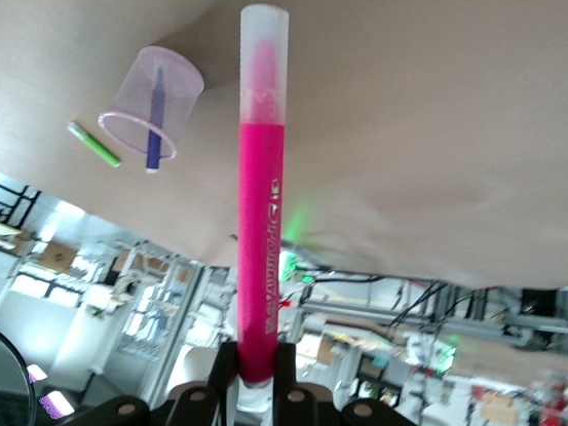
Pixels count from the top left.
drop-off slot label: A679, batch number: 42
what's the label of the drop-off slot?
it's A679
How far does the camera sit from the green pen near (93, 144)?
In this image, the depth of the green pen near (93, 144) is roughly 763 millimeters.
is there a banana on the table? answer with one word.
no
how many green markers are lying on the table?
there is one green marker on the table.
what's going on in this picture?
a black gripper is holding a pink marker near a tabletop with a clear cup and other markers on it, with a cluttered workspace in the background.
